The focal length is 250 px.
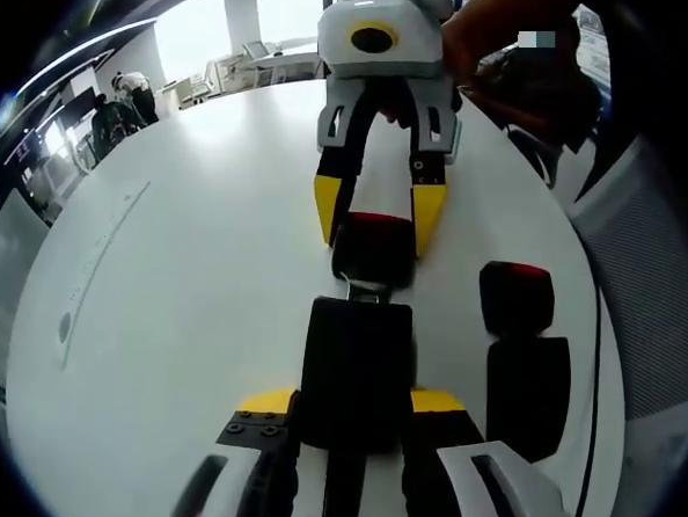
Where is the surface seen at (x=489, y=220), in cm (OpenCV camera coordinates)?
(13.1, -3.6, 19.3)

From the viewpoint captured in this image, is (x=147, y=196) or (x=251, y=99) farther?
(x=251, y=99)

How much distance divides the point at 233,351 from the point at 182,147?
398 millimetres

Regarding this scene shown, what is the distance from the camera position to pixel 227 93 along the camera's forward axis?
9.379 ft

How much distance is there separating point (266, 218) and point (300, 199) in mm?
35

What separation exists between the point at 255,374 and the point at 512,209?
0.866 feet

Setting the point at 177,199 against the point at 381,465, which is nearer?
the point at 381,465

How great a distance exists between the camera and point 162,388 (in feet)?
0.390

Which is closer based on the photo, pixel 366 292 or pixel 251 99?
pixel 366 292

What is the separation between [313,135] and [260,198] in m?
0.137

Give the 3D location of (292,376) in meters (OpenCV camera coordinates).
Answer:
(-0.030, 0.067, 0.128)

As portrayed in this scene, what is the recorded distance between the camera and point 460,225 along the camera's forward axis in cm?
19.1

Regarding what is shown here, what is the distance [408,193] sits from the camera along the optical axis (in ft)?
0.707

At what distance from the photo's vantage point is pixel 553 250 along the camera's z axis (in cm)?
17.1

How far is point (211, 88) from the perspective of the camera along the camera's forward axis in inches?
101.91

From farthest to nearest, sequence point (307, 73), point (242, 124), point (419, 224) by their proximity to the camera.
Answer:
point (307, 73) > point (242, 124) > point (419, 224)

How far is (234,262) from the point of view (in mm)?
179

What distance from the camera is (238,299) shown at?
0.523 feet

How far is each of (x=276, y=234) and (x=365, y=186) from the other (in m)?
0.094

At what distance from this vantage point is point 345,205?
17.2 centimetres

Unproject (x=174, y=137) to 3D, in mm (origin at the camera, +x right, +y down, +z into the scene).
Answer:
(-369, -270, 394)

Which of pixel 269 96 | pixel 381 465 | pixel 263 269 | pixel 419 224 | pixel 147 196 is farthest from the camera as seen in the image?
pixel 269 96

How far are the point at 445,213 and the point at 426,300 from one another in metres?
0.088
